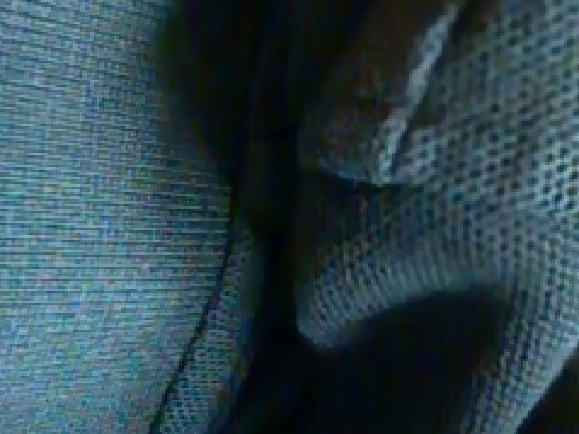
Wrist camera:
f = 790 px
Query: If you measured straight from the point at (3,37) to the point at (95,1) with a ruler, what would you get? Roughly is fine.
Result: ~10 mm
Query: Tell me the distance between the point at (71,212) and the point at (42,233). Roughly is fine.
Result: They're about 4 mm apart.
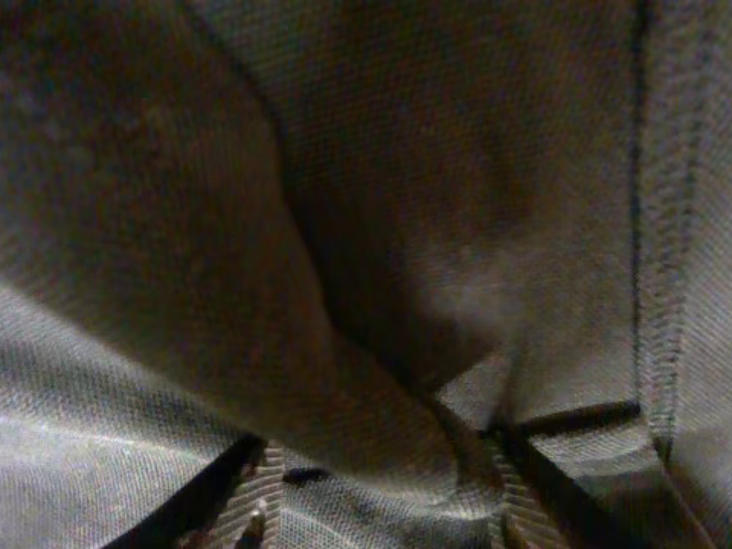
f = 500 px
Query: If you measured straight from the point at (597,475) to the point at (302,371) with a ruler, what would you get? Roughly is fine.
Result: ~66 mm
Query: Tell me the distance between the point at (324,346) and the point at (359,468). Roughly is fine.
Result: They're about 22 mm apart.
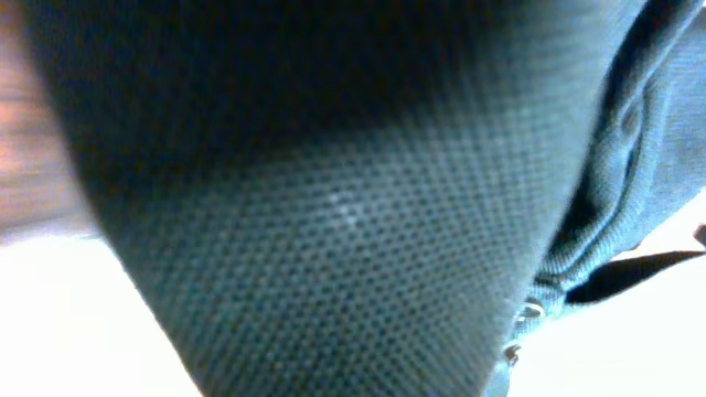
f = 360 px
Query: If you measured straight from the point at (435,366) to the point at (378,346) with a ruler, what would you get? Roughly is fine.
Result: ~14 mm
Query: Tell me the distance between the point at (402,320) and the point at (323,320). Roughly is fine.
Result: They're about 15 mm apart.
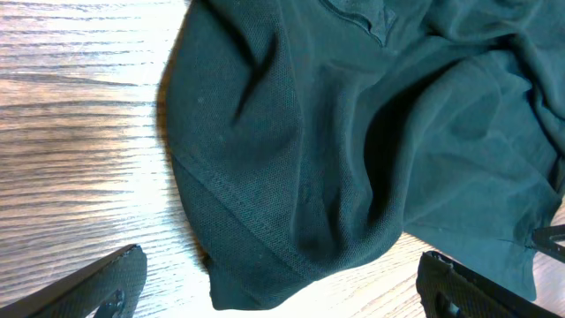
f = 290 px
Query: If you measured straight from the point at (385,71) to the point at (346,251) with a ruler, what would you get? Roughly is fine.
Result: ~136 mm
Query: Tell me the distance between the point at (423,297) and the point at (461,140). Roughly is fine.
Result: They're about 212 mm apart.
